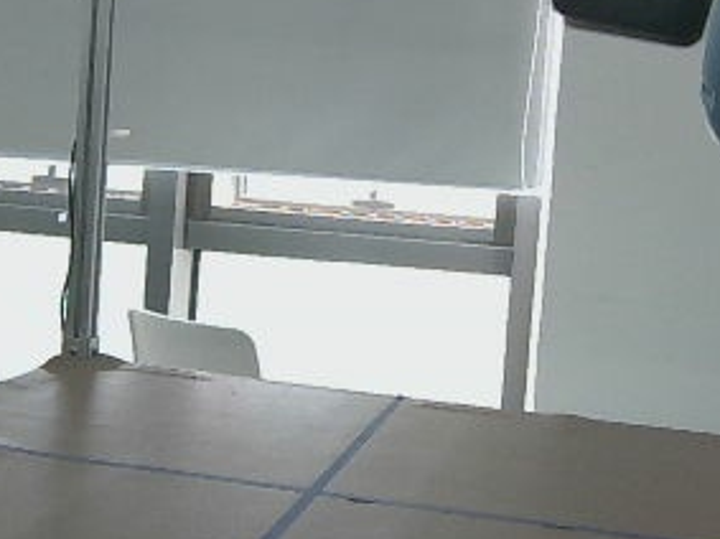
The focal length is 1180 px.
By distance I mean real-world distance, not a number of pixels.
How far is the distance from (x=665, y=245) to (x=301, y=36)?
3.039ft

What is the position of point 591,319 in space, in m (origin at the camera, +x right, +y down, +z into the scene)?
(0.502, 0.107, 2.573)

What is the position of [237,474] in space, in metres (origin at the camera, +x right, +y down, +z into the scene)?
(-0.099, 0.166, 0.969)

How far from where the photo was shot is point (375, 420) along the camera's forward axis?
3.896 feet

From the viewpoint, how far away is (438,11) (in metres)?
2.593

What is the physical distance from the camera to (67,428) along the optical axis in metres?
1.069

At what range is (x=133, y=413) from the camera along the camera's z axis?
3.750ft

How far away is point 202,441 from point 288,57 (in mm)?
1728

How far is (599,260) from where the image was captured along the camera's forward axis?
2.559 metres

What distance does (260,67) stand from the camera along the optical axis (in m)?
2.678

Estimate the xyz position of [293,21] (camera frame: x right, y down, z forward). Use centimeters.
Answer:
(-15.0, -56.3, 265.1)

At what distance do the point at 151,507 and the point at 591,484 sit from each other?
15.22 inches

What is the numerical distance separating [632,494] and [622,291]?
1593mm

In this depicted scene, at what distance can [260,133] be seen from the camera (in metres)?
2.699

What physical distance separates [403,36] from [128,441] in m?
1.739

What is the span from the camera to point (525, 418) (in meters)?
1.257

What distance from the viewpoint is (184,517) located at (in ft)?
2.791
